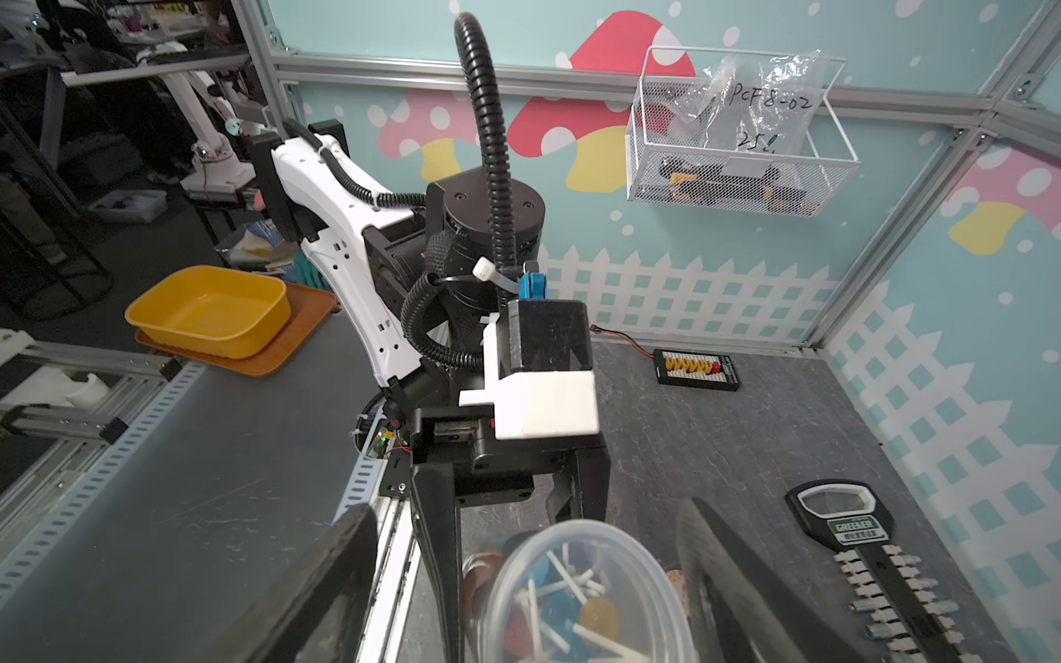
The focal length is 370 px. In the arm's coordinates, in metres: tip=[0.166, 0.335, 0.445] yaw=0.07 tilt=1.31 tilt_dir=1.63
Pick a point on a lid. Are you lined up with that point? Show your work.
Lid: pixel (586, 592)
Going straight down, the gripper lands at: (520, 560)
Offset right in the picture ≈ 0.021 m
Offset up in the picture ≈ -0.003 m
Picture right, in the arm's axes = (cos(yaw), sin(yaw)) = (cos(0.07), sin(0.07)) = (0.998, 0.070)
Picture up, in the arm's axes = (-sin(yaw), cos(yaw)) = (-0.070, 0.998)
Move = offset right · picture right + offset up · picture up = 0.021 · (0.998, 0.070) + (-0.003) · (-0.070, 0.998) = (0.021, -0.002) m
New position = tip + move = (0.166, 0.335) + (0.021, -0.002) = (0.187, 0.333) m
Length of the move = √(0.021² + (-0.002)²) = 0.021 m
Lined up (within 0.02 m)? 0.021 ≥ 0.02, so no
